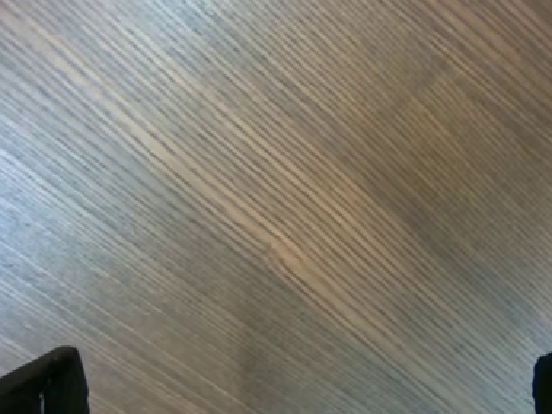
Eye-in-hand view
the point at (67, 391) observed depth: 9 centimetres
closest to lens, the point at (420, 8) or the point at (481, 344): The point at (420, 8)
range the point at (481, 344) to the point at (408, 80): 11 centimetres
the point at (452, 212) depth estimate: 18 centimetres
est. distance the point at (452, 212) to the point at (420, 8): 8 centimetres
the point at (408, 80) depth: 17 centimetres
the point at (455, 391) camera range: 20 centimetres
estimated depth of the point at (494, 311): 18 centimetres
